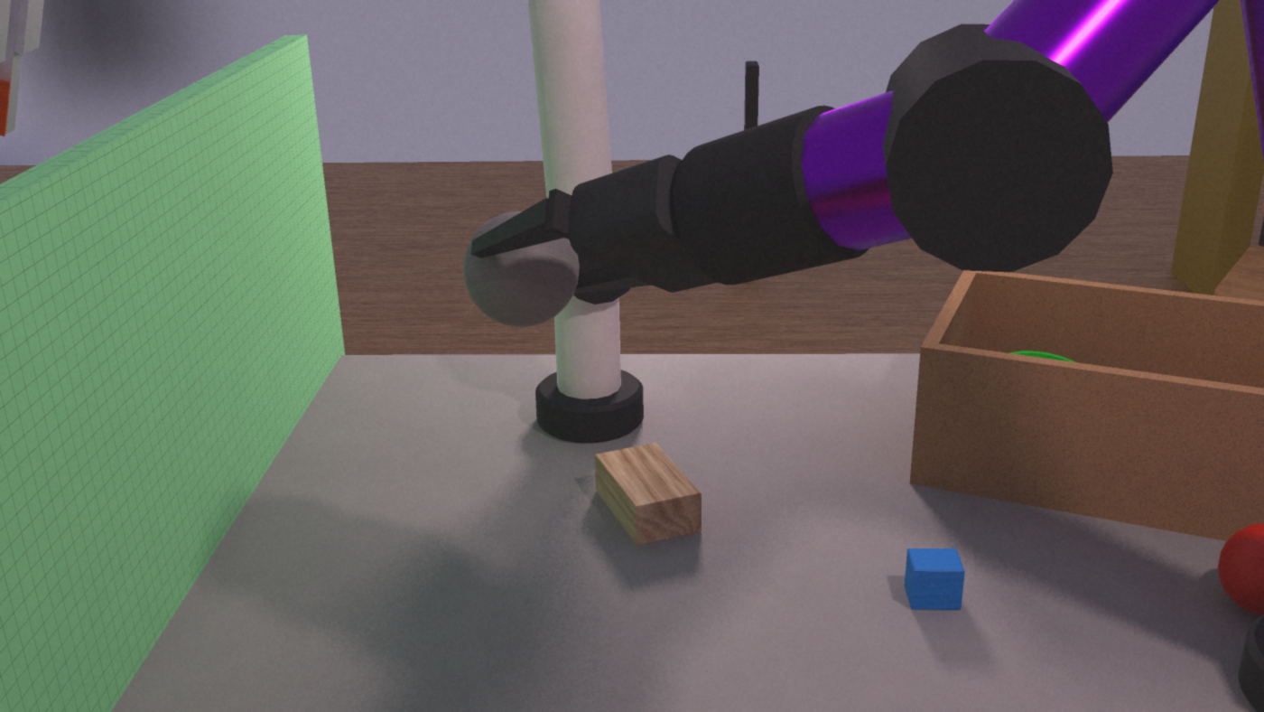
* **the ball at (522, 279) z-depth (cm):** 67.9
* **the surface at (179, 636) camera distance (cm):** 82.3
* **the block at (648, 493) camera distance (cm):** 92.0
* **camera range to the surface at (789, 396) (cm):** 115.2
